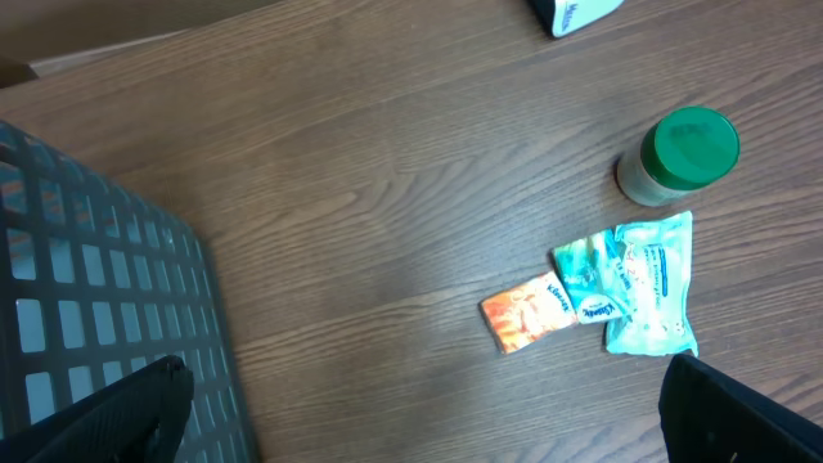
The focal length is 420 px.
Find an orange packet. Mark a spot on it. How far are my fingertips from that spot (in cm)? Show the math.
Where the fingertips would meet: pixel (408, 380), depth ≈ 9.5 cm
Orange packet: pixel (530, 310), depth ≈ 37.4 cm
Ahead = object depth − fingertip depth = 37.4 − 9.5 = 27.9 cm
Right of the fingertips ≈ 10.6 cm
Down from the fingertips ≈ 3.6 cm
Straight-line distance = √(ahead² + right² + down²) = √(27.9² + 10.6² + 3.6²) = 30.1 cm
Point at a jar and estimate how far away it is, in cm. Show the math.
Location: (684, 156)
Edge pixels: (657, 124), (696, 189)
Apparent span = √((696 − 657)² + (189 − 124)²) = 76 px
Actual span ≈ 6.1 cm
Distance = focal length × actual span / apparent span = 420 × 6.1 / 76 = 33.7 cm
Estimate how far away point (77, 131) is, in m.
0.488
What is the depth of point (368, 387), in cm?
40.6
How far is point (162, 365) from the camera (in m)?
0.079
